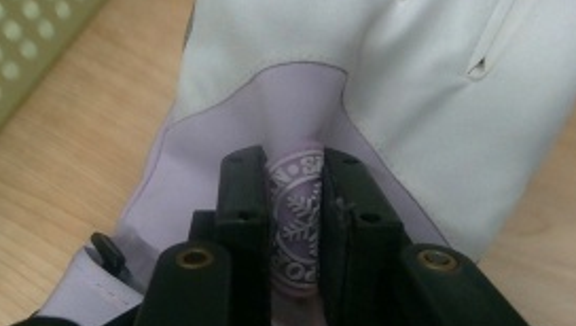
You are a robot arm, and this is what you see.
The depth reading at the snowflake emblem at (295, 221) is 10 cm.
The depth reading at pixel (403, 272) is 7 cm.
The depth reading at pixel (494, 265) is 20 cm.
